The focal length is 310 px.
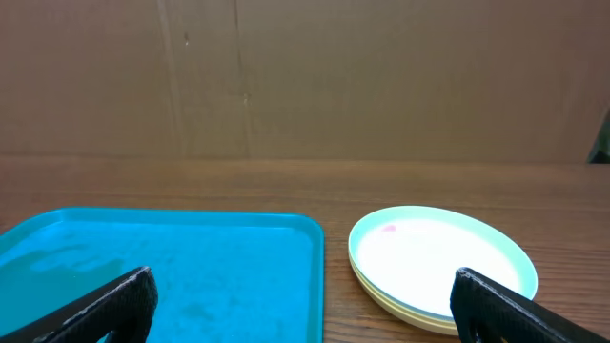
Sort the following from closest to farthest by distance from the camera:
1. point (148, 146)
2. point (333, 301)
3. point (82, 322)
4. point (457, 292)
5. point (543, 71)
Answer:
point (82, 322)
point (457, 292)
point (333, 301)
point (543, 71)
point (148, 146)

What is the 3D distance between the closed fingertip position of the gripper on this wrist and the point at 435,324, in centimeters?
22.6

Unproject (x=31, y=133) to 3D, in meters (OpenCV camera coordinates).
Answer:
(-0.604, -0.081, 0.684)

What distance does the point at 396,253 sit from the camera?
14.30 inches

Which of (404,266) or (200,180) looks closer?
(404,266)

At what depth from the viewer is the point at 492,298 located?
7.5 cm

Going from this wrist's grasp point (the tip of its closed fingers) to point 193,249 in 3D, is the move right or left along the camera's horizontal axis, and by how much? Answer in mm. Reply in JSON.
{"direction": "left", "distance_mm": 136}

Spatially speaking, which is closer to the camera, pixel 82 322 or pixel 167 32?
pixel 82 322

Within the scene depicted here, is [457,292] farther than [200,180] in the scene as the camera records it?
No

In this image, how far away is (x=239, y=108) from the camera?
613mm

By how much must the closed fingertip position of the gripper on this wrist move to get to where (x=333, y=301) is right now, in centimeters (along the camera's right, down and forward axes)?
(3.1, 9.8, 21.7)

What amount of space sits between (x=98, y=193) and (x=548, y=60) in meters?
0.783

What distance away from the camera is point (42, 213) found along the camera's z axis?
43.5 cm

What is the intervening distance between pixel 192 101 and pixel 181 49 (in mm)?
99

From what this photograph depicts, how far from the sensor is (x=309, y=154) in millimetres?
639

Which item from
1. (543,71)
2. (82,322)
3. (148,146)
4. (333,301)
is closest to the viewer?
(82,322)

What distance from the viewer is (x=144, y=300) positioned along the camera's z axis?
89 mm

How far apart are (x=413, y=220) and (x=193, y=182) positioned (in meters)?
0.372

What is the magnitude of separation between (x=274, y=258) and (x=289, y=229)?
57 mm

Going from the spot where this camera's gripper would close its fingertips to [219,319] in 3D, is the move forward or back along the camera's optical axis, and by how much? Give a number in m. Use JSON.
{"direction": "forward", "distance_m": 0.198}

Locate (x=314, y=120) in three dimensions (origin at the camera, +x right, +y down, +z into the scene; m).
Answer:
(0.023, -0.097, 0.607)

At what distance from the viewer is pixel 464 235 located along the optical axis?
0.378 m

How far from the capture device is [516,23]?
484 mm

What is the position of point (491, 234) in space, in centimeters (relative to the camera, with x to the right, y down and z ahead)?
(22.1, 7.6, 35.9)

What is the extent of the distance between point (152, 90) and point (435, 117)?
55.1cm

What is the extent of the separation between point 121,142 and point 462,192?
682 millimetres

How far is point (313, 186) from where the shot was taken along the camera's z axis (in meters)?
0.529
